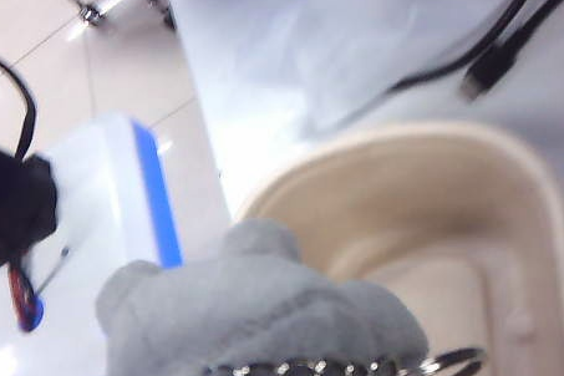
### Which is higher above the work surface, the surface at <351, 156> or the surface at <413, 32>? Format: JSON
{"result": "surface at <351, 156>"}

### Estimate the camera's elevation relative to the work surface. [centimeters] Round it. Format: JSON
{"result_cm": 20}

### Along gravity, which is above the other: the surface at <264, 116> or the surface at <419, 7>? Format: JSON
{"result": "surface at <419, 7>"}

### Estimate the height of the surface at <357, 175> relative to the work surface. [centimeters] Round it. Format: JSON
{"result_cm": 4}

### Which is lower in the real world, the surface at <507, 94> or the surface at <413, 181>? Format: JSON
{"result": "surface at <507, 94>"}

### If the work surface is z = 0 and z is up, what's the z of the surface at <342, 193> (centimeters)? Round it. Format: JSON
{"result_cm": 3}

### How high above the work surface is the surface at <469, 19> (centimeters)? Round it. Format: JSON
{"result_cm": 2}

